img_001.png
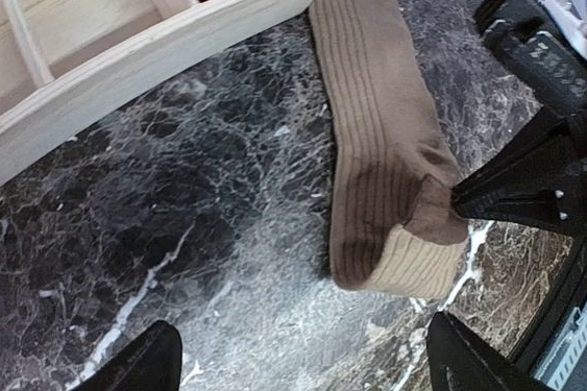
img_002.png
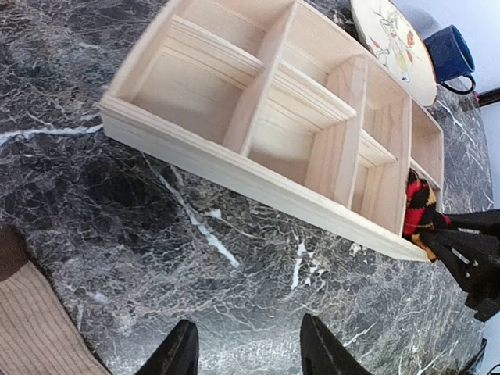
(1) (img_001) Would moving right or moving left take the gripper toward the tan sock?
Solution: right
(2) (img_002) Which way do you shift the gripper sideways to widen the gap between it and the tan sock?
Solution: right
